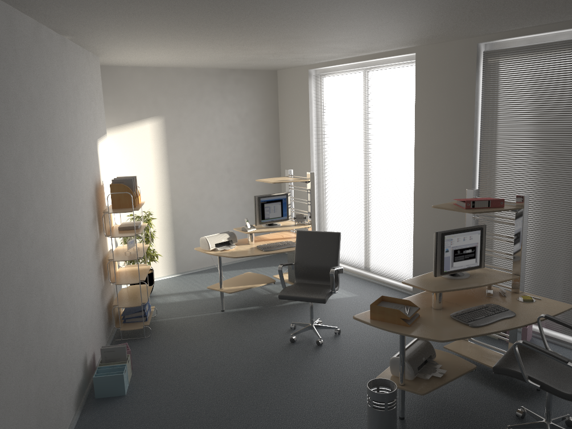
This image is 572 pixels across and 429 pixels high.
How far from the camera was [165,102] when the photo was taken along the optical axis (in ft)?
23.1

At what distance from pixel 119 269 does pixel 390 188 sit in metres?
3.45

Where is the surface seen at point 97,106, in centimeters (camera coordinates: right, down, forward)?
(-204, -117, 546)

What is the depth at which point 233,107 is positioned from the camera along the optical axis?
7677mm

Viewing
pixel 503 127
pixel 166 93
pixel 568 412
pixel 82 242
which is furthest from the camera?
pixel 166 93

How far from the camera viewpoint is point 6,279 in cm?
283

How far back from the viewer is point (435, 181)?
5824 mm

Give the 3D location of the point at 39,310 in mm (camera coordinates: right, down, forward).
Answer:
(-1618, 630, 3313)

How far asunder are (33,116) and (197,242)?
4359 millimetres

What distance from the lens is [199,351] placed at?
5.00 m

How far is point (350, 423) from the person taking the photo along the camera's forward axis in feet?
12.3

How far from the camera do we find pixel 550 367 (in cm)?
342

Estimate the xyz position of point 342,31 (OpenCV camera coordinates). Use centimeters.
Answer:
(51, -164, 453)

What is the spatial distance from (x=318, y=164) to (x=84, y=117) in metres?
3.79

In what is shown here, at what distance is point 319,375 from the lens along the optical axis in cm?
447

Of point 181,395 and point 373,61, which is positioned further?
point 373,61

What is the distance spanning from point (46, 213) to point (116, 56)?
2761 mm

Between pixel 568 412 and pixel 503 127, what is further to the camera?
pixel 503 127

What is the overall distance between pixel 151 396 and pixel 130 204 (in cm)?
200

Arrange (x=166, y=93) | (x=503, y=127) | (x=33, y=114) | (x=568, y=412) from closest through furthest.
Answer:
(x=33, y=114) → (x=568, y=412) → (x=503, y=127) → (x=166, y=93)

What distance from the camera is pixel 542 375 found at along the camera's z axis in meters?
3.32

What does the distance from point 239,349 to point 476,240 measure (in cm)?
248

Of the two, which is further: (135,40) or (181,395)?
(135,40)
